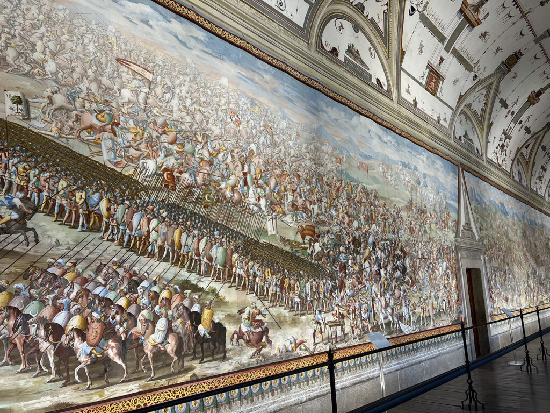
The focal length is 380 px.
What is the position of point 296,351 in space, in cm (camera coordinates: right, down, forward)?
(29, 199, 528)

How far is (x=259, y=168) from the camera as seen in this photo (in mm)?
5312

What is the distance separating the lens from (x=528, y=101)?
1532 centimetres

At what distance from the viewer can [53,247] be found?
10.7 ft

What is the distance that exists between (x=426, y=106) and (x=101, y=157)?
361 inches

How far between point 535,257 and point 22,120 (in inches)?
799

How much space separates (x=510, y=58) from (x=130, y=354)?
14.0 meters

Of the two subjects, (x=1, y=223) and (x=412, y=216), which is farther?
(x=412, y=216)

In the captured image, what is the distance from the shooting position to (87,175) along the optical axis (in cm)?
356

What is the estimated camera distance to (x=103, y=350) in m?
3.36

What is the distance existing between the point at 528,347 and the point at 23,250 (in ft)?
45.6

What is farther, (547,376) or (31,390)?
(547,376)

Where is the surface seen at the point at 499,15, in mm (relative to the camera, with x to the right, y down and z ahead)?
(6121, -5200, 10438)

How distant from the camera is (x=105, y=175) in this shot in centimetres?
369

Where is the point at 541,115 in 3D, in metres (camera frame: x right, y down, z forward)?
(11.75, -4.00, 16.92)

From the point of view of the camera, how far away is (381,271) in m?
7.42

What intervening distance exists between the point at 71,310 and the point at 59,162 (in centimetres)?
129

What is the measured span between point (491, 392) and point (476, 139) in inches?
382

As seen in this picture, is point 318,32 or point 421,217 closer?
point 318,32

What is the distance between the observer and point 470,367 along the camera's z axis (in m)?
6.07

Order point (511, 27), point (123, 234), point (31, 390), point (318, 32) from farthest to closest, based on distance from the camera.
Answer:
point (511, 27)
point (318, 32)
point (123, 234)
point (31, 390)

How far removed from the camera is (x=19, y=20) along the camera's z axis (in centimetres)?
336

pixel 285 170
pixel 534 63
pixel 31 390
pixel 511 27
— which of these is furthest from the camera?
pixel 534 63
